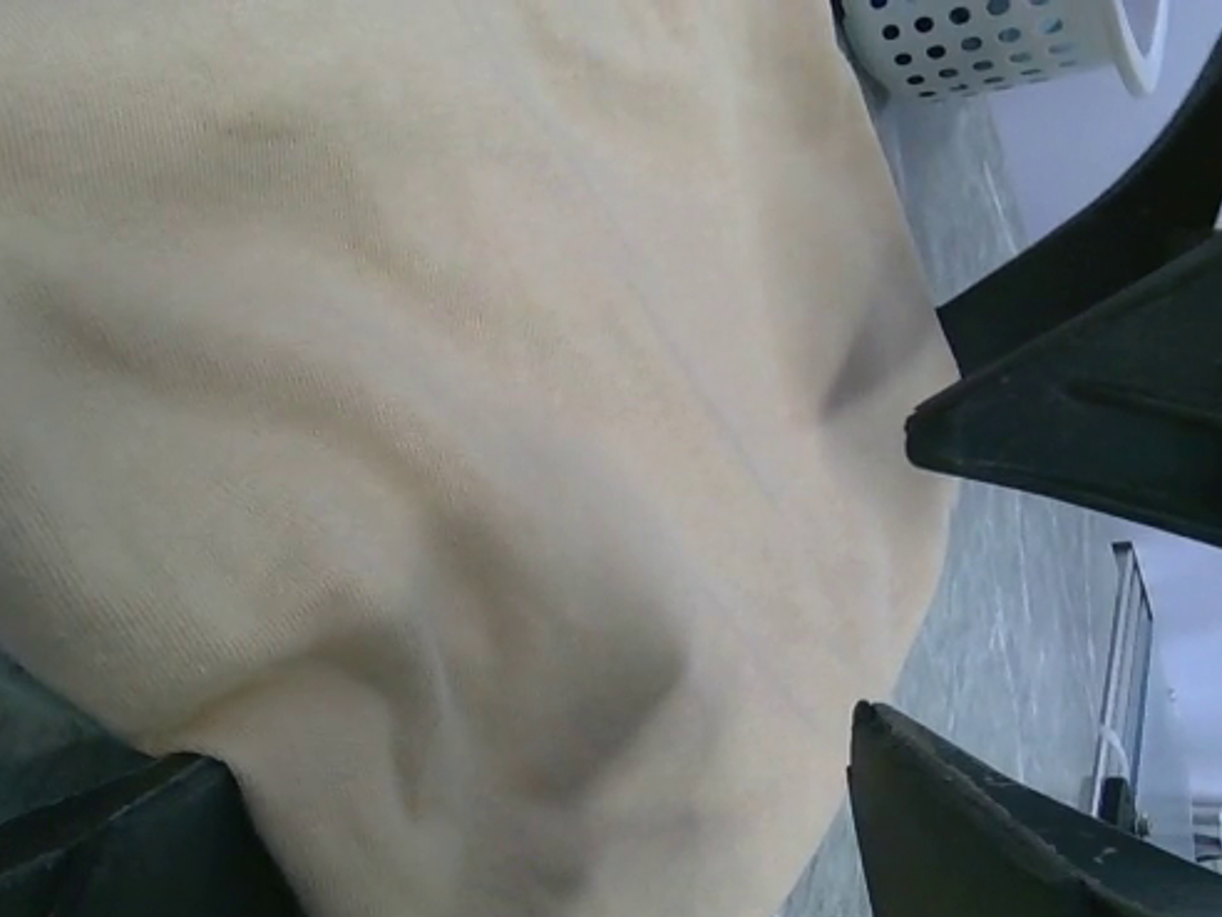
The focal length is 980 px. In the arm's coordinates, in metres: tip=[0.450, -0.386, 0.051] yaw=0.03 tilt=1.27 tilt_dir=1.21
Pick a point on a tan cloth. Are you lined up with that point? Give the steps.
Tan cloth: pixel (393, 396)
Where the gripper would land, going straight down: (533, 721)
Offset right in the picture ≈ -0.034 m
Offset up in the picture ≈ 0.043 m
Picture right, in the arm's axes = (cos(yaw), sin(yaw)) = (cos(0.03), sin(0.03)) = (1.000, 0.030)
Picture up, in the arm's axes = (-sin(yaw), cos(yaw)) = (-0.030, 1.000)
Move = offset right × picture right + offset up × picture up = -0.034 × (1.000, 0.030) + 0.043 × (-0.030, 1.000) = (-0.035, 0.042) m
Target = tip + move = (0.450, -0.386) + (-0.035, 0.042) = (0.415, -0.344) m
Length of the move = √((-0.035)² + 0.042²) = 0.055 m
Lined up (within 0.02 m)? 0.055 ≥ 0.02, so no
